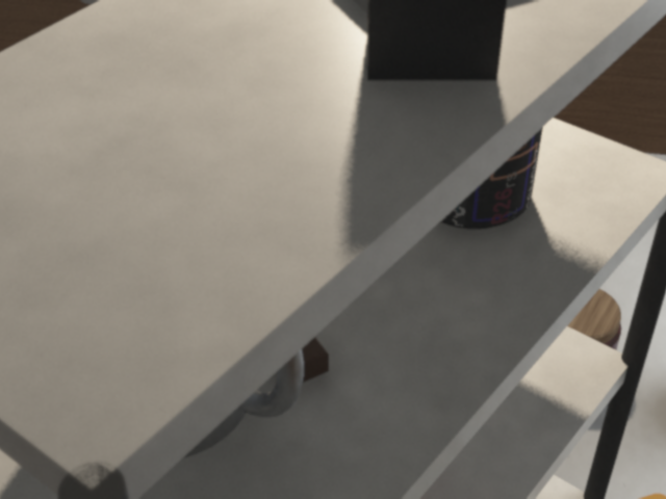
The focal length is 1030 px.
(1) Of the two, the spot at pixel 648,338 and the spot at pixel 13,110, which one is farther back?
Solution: the spot at pixel 648,338
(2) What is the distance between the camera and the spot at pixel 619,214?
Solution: approx. 54.9 centimeters
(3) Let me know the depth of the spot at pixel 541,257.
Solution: approx. 52.4 centimeters
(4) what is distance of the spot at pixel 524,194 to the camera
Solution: approx. 53.4 centimeters
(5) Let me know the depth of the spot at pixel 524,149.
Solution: approx. 50.9 centimeters
